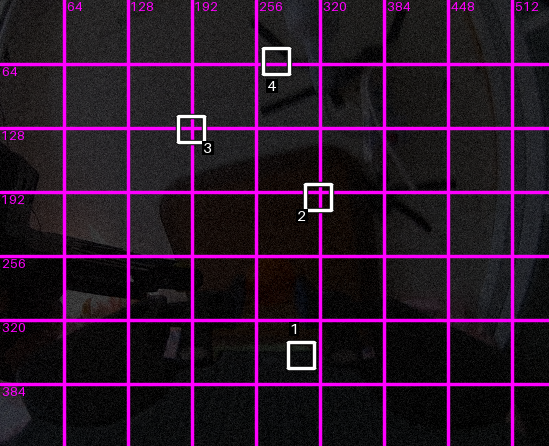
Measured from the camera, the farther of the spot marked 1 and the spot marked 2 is the spot marked 2.
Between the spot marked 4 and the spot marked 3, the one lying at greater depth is the spot marked 3.
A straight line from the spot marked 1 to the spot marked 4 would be 452 mm long.
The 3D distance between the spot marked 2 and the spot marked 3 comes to 266 mm.
